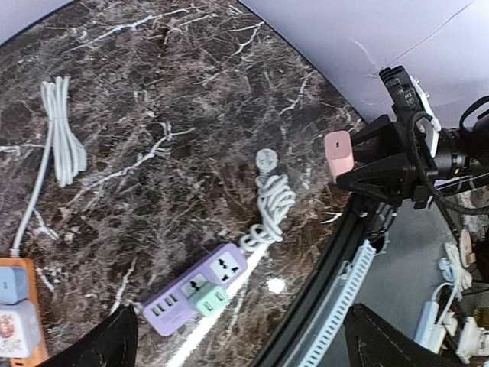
**After a horizontal flip of the picture, which one should I tell a viewer is the rightmost, the pink plug @ column 338, row 148 or the orange power strip @ column 40, row 355?
(A) the orange power strip
(B) the pink plug**
A

**If the orange power strip @ column 40, row 355 is to end up where the purple power strip @ column 169, row 310 is now, must it go left or right in the camera view?
(A) left
(B) right**
B

**If the purple power strip @ column 169, row 310 is dragged toward the pink plug @ column 338, row 148, which side of the purple power strip @ column 169, row 310 leads, left or right?
(A) left
(B) right**
B

**Cropping away the upper part of the picture bit by bit, which of the pink plug @ column 338, row 148 or the orange power strip @ column 40, row 355 is the last to remain?
(A) the pink plug
(B) the orange power strip**
B

**Which is nearer to bumping into the bottom border of the picture: the pink plug @ column 338, row 148 or the purple power strip @ column 169, row 310?
(A) the pink plug
(B) the purple power strip**
B

